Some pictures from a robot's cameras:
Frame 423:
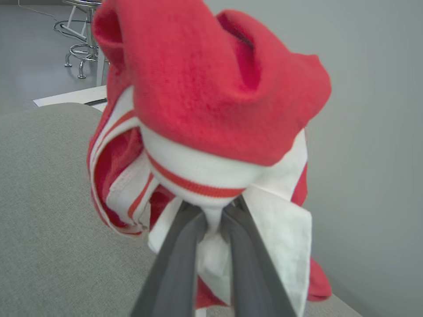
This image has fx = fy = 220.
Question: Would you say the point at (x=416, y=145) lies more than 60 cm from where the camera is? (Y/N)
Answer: N.

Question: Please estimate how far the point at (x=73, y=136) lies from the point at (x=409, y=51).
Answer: 62.3 cm.

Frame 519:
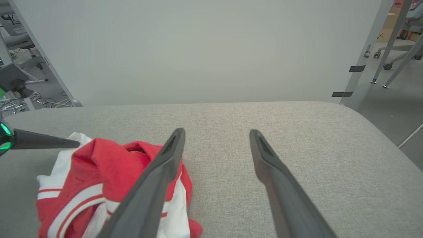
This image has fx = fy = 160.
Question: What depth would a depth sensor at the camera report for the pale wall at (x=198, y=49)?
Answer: 55.1 cm.

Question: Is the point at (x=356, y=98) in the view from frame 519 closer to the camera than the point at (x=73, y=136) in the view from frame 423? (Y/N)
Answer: N.

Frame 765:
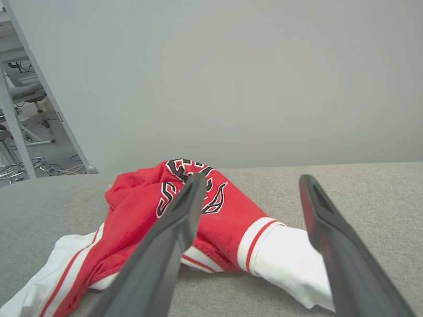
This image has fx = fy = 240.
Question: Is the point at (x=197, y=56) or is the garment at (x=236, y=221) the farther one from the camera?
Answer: The point at (x=197, y=56).

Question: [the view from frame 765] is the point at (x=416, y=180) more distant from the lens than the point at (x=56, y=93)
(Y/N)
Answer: N.

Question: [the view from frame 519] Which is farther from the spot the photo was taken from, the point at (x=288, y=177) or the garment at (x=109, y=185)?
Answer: The garment at (x=109, y=185).

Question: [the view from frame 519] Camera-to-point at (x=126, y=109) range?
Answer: 44.3 cm.

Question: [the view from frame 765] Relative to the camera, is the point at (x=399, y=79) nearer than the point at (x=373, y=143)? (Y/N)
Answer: Y.

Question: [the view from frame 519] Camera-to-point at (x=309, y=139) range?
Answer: 29.9 cm.

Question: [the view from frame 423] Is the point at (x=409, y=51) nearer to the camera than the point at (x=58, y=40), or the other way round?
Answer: The point at (x=409, y=51).

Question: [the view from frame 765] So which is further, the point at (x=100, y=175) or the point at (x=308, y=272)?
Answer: The point at (x=100, y=175).

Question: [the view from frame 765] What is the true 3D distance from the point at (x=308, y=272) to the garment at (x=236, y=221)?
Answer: 8.2 cm.

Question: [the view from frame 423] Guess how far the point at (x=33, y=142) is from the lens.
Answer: 42.3 cm.

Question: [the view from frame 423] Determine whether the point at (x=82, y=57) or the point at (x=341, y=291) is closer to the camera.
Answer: The point at (x=341, y=291).

